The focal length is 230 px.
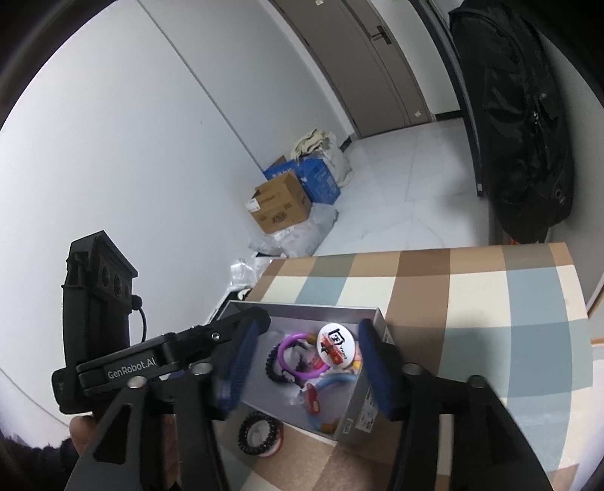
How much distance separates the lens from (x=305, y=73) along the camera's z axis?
1.68m

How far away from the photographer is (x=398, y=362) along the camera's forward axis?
0.08 m

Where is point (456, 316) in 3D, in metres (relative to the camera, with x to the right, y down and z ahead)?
(0.134, 0.048, 0.176)

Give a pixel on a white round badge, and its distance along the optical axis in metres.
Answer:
(332, 346), 0.195 metres

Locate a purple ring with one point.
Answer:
(290, 358)

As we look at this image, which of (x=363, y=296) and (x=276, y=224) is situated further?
(x=276, y=224)

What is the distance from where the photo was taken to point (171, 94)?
803mm

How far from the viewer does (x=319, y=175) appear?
1.28 meters

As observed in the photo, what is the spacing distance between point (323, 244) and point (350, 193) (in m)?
0.47

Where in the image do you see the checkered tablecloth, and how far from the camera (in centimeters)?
[490, 321], 15.0 centimeters

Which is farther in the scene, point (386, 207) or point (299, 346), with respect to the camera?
point (386, 207)

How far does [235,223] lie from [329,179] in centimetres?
61.8

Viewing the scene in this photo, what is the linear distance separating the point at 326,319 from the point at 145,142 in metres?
1.10

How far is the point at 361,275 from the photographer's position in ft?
0.91

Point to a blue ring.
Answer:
[332,393]

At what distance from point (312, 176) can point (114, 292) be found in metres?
1.22

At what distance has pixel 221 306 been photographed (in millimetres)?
1076

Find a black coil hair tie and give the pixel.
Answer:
(272, 364)

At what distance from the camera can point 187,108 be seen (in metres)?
0.89

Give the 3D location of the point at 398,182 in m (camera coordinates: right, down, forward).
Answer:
(0.523, -0.465, 1.224)

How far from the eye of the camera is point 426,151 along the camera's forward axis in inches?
52.60

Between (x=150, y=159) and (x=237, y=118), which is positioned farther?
(x=237, y=118)

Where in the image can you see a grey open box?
(372,317)
